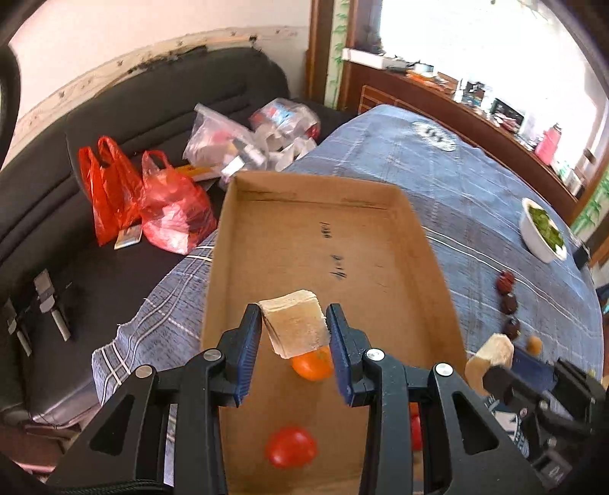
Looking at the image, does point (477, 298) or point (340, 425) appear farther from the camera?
point (477, 298)

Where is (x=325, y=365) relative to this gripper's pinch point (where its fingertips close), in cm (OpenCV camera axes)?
(2.2, 4.5, 1.6)

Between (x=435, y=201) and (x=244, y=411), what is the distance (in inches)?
13.43

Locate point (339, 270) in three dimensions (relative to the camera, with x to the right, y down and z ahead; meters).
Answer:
(0.045, 0.020, 0.225)

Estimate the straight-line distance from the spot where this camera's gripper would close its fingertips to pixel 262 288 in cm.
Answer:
8.0

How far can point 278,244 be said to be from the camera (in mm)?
237

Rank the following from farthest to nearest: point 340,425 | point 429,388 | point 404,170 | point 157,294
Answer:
point 404,170 → point 157,294 → point 340,425 → point 429,388

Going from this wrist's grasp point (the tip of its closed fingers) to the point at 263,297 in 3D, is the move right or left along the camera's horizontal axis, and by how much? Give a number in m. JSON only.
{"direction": "left", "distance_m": 0.025}

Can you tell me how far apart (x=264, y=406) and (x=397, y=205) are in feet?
0.859

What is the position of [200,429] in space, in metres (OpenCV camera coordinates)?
(-0.024, 0.047, 0.045)

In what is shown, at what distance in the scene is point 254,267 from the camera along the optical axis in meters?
0.219

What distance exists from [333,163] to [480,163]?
1.444ft

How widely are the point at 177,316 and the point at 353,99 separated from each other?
1.201 metres

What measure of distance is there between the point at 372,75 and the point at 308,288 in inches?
41.28

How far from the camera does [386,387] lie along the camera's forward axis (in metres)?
0.061

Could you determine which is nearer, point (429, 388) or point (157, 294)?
point (429, 388)

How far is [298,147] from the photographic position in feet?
2.606

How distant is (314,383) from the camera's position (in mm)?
160

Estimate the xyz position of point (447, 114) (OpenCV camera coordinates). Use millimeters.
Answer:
(577, -506, 629)

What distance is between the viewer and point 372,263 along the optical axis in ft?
0.768

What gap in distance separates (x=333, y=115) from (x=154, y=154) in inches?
32.77

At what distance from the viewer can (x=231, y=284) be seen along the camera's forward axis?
205 mm

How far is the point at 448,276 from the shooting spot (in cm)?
23.7

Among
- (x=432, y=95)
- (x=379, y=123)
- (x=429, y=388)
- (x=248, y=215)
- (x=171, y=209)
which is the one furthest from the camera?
(x=432, y=95)

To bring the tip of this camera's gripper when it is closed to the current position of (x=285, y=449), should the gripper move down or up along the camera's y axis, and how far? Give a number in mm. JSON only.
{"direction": "down", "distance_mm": 91}

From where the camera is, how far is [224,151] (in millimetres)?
700
